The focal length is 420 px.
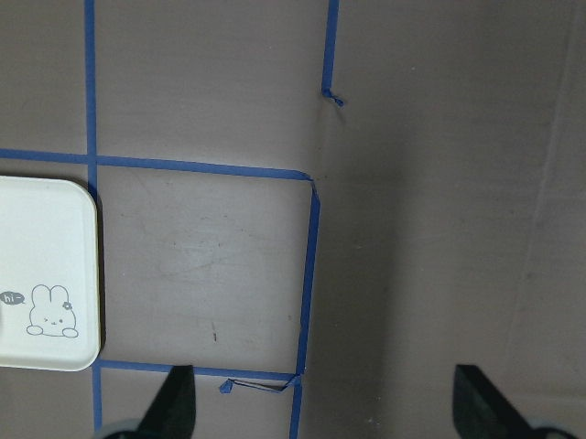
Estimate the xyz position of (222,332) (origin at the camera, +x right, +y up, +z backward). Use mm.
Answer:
(-85, -129, -491)

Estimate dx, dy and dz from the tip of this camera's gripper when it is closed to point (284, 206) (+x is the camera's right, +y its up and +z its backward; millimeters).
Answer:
(-24, 74, -298)

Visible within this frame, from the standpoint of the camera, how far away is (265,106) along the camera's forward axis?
436mm

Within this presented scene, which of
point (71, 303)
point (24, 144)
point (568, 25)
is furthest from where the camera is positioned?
point (71, 303)

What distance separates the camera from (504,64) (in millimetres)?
426

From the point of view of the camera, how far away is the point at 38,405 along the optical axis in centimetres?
51.3

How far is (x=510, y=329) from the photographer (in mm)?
488

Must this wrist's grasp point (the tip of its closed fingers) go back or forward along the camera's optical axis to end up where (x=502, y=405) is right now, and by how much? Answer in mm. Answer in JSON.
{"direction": "back", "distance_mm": 43}

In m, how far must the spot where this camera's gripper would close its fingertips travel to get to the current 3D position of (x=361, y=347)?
0.352

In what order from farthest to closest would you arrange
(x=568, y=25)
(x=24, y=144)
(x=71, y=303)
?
(x=71, y=303), (x=24, y=144), (x=568, y=25)

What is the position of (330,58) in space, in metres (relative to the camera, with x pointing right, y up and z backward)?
(0.036, 0.164, -0.425)

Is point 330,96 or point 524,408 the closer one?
point 330,96

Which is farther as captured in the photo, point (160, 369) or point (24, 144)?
point (160, 369)

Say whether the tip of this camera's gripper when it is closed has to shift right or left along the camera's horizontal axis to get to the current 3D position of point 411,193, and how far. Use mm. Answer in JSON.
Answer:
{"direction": "right", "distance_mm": 112}

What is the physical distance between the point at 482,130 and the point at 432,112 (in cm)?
5.5

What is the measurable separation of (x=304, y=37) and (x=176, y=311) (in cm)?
32.6

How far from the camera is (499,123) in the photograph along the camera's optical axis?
438 mm

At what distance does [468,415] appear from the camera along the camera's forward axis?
13.3cm

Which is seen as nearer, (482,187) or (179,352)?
(482,187)

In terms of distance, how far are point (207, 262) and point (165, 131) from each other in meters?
0.147

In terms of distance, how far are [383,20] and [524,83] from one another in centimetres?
15.7

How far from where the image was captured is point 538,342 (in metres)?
0.492

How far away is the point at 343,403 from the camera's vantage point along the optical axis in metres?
0.510

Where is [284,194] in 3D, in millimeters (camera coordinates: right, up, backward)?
(-12, 29, -456)

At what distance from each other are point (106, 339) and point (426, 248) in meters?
0.380

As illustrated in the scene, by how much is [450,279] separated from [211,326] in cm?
27.7

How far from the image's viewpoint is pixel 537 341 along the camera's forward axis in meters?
0.492
